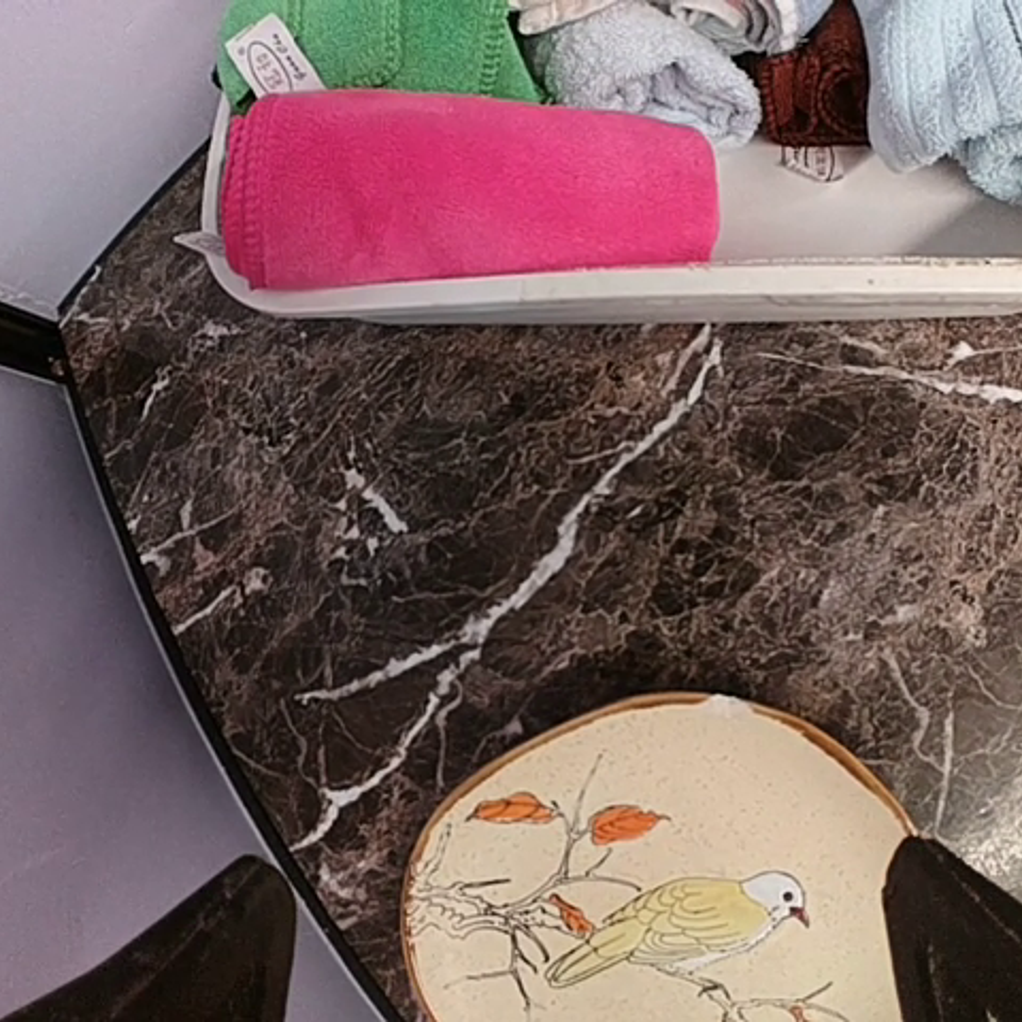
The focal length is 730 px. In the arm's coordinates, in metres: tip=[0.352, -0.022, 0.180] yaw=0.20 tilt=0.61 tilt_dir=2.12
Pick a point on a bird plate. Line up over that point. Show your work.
Bird plate: at (656, 852)
Where the gripper would land: (689, 737)
Error right in the picture: about -0.013 m
Error up in the picture: about -0.045 m
Picture right, in the arm's axes = (cos(yaw), sin(yaw)) = (cos(0.20), sin(0.20)) = (0.980, 0.199)
Picture up, in the arm's axes = (-sin(yaw), cos(yaw)) = (-0.199, 0.980)
Move = error right * picture right + error up * picture up = -0.013 * (0.980, 0.199) + (-0.045) * (-0.199, 0.980) = (-0.004, -0.047) m
Goal = tip + move = (0.352, -0.022) + (-0.004, -0.047) = (0.348, -0.069) m
Length of the move = sqrt((-0.004)^2 + (-0.047)^2) = 0.047 m
Lined up to begin with (within 0.02 m)? 0.047 >= 0.02, so no
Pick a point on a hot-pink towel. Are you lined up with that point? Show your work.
Hot-pink towel: at (467, 188)
Where the gripper would land: (689, 737)
Error right in the picture: about -0.049 m
Error up in the picture: about 0.161 m
Picture right, in the arm's axes = (cos(yaw), sin(yaw)) = (cos(0.20), sin(0.20)) = (0.980, 0.199)
Picture up, in the arm's axes = (-sin(yaw), cos(yaw)) = (-0.199, 0.980)
Move = error right * picture right + error up * picture up = -0.049 * (0.980, 0.199) + 0.161 * (-0.199, 0.980) = (-0.080, 0.148) m
Goal = tip + move = (0.352, -0.022) + (-0.080, 0.148) = (0.272, 0.126) m
Length of the move = sqrt((-0.080)^2 + 0.148^2) = 0.168 m
Lined up (within 0.02 m)? 0.168 >= 0.02, so no
